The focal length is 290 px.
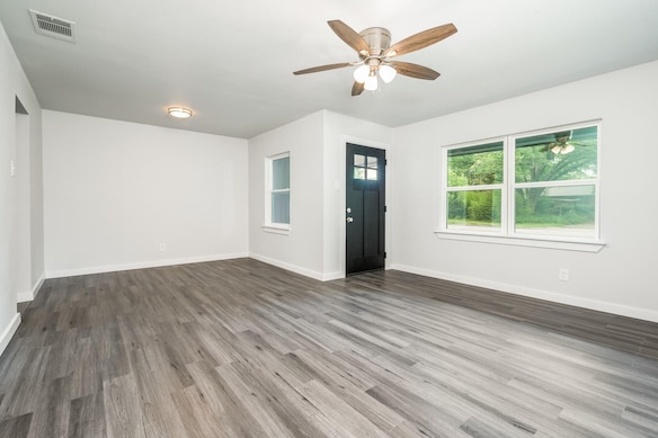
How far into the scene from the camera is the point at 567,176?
3.53m

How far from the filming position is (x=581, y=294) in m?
3.36

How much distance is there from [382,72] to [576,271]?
317 cm

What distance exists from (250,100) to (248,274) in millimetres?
2670

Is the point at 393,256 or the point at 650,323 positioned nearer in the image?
the point at 650,323

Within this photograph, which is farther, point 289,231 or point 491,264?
point 289,231

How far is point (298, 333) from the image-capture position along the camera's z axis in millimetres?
2590

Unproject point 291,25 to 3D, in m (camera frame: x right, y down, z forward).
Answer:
(-0.30, -1.53, 2.26)

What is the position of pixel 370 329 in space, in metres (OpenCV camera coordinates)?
(0.37, 1.01, 2.70)

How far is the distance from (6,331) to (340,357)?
2.65 metres

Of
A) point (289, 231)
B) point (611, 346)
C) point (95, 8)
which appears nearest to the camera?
point (95, 8)

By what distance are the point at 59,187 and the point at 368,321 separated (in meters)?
5.03

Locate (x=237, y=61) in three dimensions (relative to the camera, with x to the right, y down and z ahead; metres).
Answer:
(-0.91, -1.56, 2.83)

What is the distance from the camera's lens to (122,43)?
2505mm

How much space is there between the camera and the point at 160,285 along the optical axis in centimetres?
407

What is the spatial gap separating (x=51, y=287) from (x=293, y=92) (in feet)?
13.7

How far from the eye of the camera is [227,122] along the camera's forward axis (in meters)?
4.96

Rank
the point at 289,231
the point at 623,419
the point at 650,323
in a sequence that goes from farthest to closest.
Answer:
1. the point at 289,231
2. the point at 650,323
3. the point at 623,419

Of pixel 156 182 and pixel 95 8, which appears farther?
pixel 156 182

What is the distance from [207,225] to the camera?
19.2 ft

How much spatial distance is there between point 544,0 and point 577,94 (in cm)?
185

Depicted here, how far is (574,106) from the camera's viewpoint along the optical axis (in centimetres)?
336

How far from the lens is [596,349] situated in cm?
238
